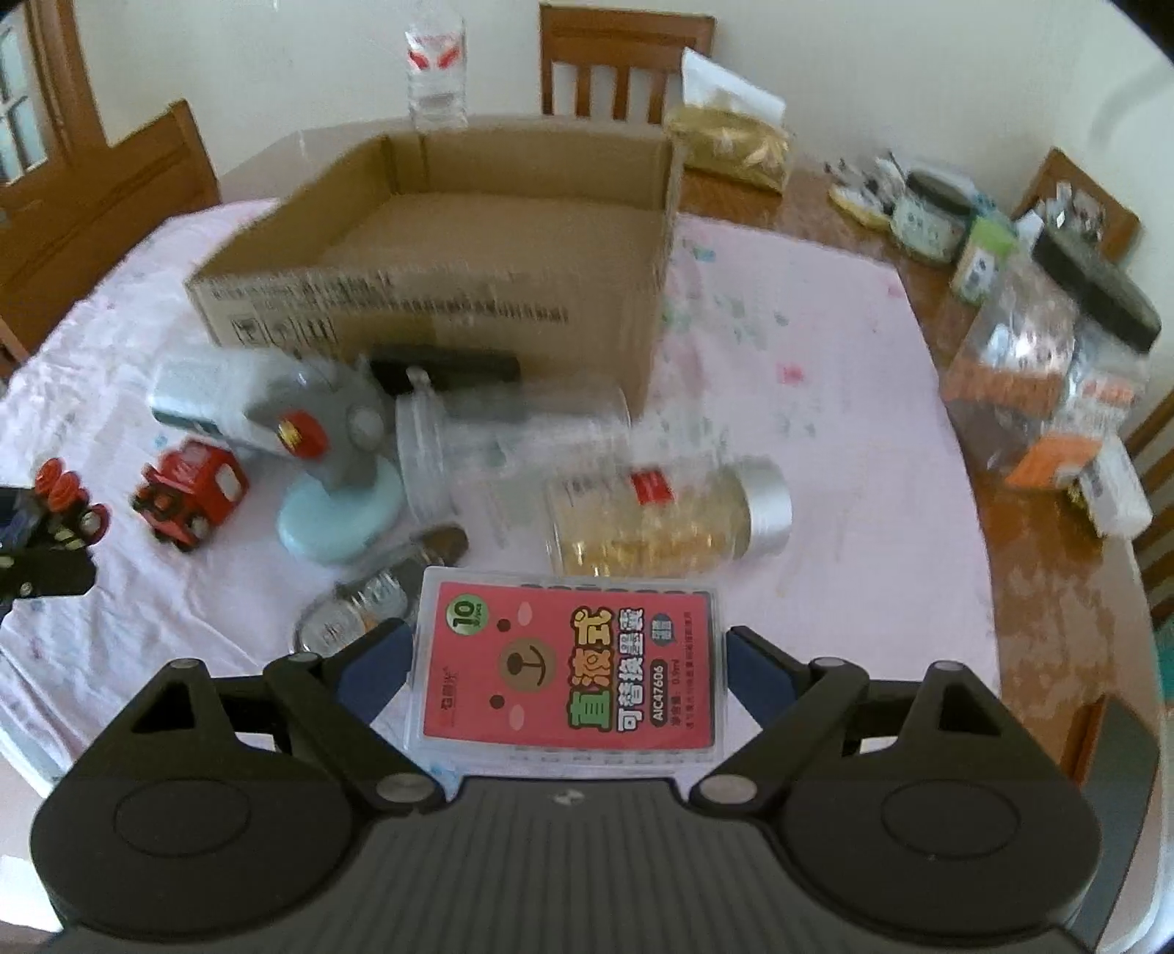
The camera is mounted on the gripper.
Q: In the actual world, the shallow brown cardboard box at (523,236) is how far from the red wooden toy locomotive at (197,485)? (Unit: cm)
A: Close to 26.6 centimetres.
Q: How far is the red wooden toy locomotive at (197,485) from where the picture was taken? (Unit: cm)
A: Around 20.8 centimetres.
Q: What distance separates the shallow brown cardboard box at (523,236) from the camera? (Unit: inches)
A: It's 13.7 inches away.
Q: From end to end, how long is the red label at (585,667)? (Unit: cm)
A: Around 7.1 centimetres long.
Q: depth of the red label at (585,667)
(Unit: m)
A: About 0.131 metres.
